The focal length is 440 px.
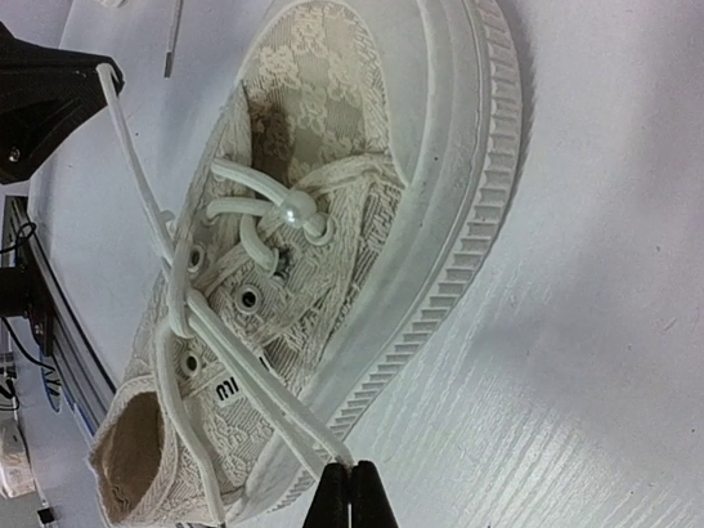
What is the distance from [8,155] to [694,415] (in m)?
0.282

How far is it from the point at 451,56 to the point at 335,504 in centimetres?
10.2

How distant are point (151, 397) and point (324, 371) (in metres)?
0.072

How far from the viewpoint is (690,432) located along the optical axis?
0.318 feet

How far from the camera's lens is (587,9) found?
110mm

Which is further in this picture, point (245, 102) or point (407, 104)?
point (245, 102)

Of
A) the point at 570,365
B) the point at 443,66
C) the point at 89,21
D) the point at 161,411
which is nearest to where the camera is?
the point at 443,66

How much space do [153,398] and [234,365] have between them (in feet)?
0.188

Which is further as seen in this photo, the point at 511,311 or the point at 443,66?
the point at 511,311

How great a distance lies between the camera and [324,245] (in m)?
0.117

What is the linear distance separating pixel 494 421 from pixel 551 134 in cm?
9.4

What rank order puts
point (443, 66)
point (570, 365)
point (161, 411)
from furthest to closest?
point (161, 411)
point (570, 365)
point (443, 66)

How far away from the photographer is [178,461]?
0.458 feet

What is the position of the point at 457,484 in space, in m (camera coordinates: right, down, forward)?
(0.038, 0.080, 0.145)

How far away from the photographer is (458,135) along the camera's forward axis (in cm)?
10.3

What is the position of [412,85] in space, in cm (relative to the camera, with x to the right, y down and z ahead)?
(1.4, -4.2, 9.9)

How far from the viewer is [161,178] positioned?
0.264 meters

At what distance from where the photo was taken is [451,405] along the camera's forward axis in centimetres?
14.6

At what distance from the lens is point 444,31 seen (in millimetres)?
96

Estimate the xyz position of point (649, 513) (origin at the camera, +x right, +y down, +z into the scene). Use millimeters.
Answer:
(93, 79, 102)

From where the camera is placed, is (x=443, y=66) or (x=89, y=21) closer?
(x=443, y=66)

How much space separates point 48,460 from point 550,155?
749mm

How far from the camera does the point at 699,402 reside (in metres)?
0.096
